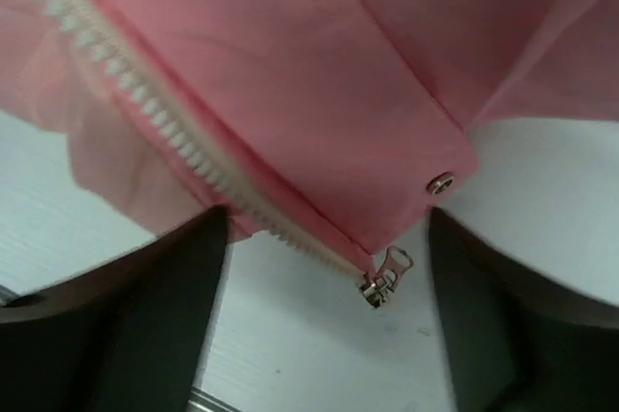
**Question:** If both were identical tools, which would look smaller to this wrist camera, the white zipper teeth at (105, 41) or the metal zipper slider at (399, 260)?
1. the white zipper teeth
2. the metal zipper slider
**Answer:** 2

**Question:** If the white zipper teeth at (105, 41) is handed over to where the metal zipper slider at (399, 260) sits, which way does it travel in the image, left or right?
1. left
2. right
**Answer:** 2

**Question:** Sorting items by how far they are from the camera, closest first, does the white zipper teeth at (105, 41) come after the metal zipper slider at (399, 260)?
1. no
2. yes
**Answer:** 1

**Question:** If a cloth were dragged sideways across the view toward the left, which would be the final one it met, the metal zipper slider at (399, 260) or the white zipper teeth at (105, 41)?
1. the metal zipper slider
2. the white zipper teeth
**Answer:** 2

